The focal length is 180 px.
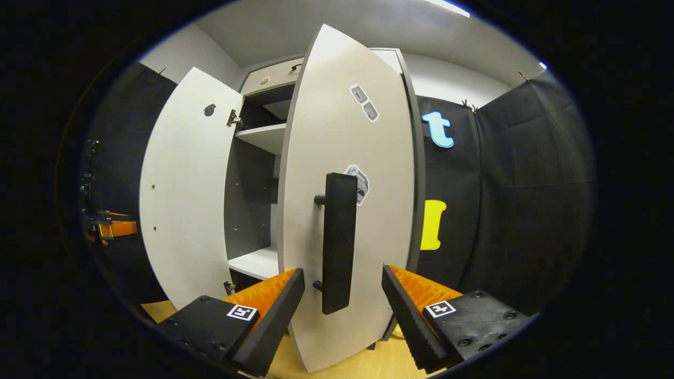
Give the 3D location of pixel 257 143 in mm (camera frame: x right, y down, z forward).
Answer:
(-269, -179, 527)

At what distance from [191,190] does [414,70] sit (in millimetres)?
1552

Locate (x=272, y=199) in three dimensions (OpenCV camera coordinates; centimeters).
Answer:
(-27.0, 4.5, 69.0)

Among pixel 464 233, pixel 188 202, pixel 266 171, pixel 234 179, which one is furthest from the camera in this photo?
pixel 464 233

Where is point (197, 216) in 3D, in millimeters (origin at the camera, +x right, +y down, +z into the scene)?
(-347, 74, 324)

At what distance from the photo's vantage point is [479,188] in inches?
30.70

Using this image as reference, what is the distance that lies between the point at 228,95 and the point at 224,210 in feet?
1.270

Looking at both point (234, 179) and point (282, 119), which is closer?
point (234, 179)

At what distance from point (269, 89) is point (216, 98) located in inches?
6.54

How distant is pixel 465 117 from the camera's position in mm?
817

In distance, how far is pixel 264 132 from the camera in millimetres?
439

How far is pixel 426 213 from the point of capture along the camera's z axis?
2.684ft

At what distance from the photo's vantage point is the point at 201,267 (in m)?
0.308

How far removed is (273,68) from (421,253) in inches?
45.25

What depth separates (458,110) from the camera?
2.716 ft

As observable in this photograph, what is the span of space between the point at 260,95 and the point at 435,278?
4.258 ft

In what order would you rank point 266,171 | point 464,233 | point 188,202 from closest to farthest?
point 188,202 → point 266,171 → point 464,233

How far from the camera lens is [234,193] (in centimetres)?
47.0

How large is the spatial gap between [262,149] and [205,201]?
329 millimetres

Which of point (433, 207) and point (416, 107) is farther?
point (433, 207)

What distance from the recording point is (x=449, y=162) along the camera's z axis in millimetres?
818

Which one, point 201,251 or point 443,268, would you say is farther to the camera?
point 443,268

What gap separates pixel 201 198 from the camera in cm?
33.9
